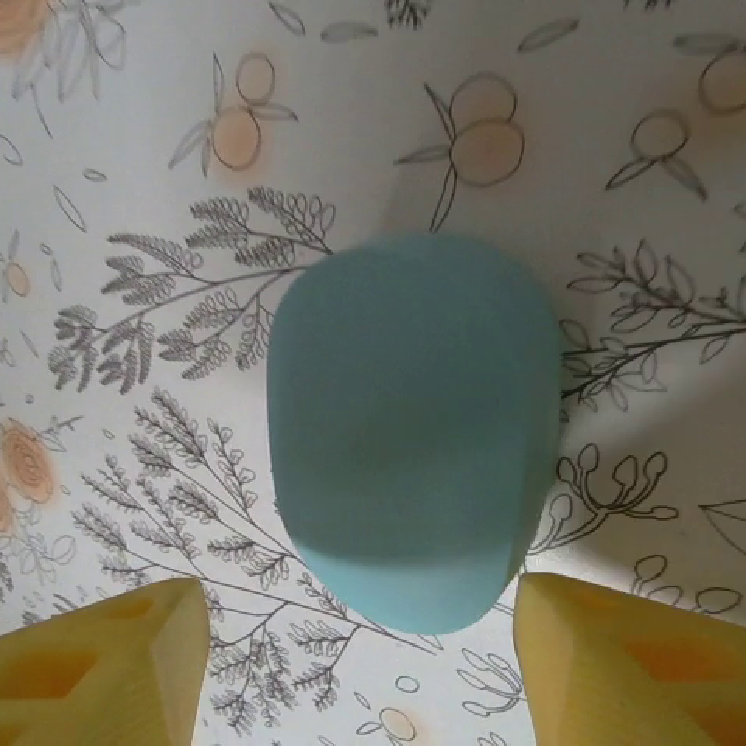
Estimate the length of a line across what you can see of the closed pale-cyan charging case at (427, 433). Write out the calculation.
True size ≈ 4.3 cm
Edges: (270, 430), (559, 437)
Size in the image = √((559 − 270)² + (437 − 430)²) = 289 px
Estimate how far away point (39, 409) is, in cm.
17.9
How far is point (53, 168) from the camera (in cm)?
14.1
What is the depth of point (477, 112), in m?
0.087
